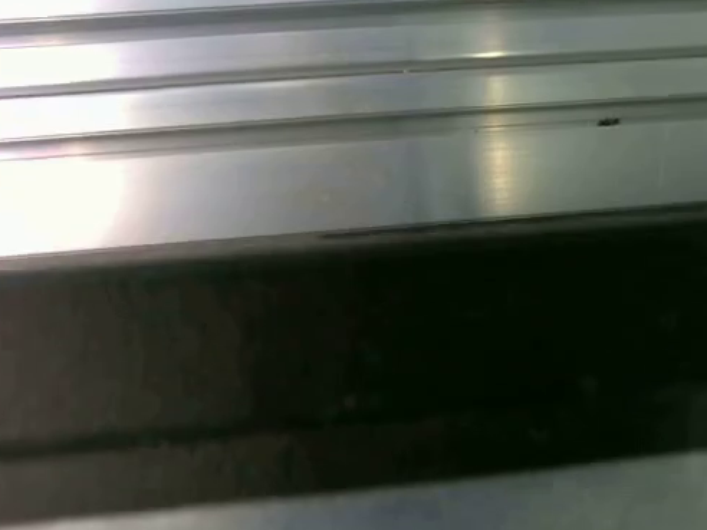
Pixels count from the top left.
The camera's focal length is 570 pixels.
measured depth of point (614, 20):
197 mm.
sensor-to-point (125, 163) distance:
187 mm.
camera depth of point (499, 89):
197 mm.
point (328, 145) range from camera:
193 mm.
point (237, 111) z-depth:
189 mm.
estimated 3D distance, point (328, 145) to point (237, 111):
33 mm.
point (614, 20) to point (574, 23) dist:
15 mm.
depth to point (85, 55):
183 mm.
